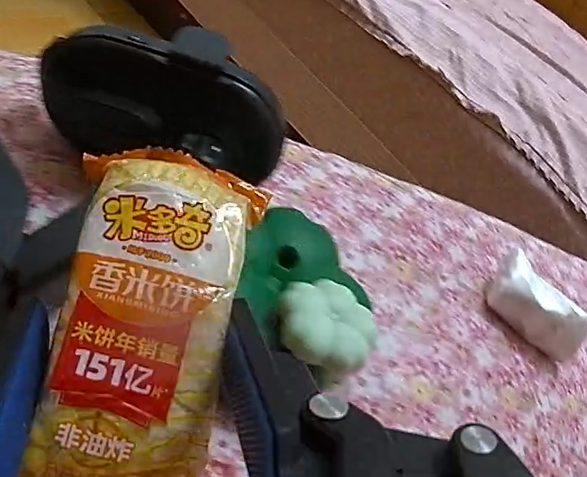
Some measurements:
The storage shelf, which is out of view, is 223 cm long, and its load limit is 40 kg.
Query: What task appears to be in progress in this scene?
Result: The gripper appears to be picking up or moving a packaged rice cracker over a surface covered with floral fabric.
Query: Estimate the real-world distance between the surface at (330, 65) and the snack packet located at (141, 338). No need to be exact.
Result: 95 cm
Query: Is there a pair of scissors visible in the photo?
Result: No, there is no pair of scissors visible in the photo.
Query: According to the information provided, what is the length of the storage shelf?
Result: It is 223 cm.
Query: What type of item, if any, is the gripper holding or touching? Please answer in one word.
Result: Packet
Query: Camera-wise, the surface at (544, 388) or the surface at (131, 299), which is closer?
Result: the surface at (131, 299)
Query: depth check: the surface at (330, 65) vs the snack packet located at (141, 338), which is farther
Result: the surface at (330, 65)
